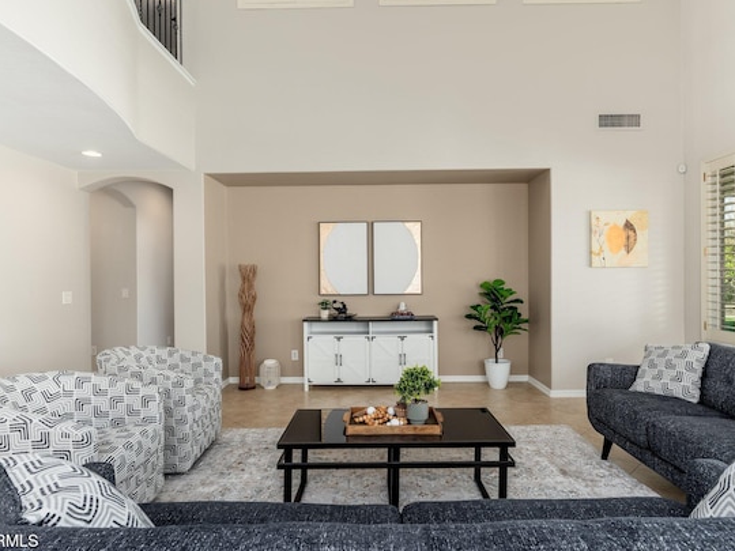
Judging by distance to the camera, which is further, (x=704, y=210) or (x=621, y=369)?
(x=704, y=210)

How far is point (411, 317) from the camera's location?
5936 millimetres

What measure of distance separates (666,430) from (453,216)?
154 inches

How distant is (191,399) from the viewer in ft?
11.0

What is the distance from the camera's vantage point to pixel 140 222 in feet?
23.2

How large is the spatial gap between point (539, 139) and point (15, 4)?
468 centimetres

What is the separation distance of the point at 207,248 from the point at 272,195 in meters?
1.13

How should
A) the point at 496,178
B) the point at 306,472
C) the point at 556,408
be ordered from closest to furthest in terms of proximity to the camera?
1. the point at 306,472
2. the point at 556,408
3. the point at 496,178

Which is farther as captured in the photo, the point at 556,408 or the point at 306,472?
the point at 556,408

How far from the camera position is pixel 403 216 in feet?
20.7

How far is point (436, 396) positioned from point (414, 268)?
161 centimetres

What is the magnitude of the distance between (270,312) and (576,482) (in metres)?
4.20

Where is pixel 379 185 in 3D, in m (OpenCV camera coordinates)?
(0.15, -1.12, 6.31)

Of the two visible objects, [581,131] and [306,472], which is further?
[581,131]

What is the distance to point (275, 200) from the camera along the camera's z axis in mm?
6370

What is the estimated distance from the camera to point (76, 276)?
17.9 ft

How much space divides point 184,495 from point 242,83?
4336 millimetres

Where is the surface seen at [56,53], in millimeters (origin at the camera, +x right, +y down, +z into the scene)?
(-1703, -1216, 2801)

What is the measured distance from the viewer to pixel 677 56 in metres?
5.42

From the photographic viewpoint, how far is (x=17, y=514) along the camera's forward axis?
1.22 metres

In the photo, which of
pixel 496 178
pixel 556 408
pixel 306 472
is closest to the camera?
pixel 306 472

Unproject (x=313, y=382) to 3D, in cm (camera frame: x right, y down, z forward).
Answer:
(-63, 127, 597)

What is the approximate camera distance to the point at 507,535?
97cm
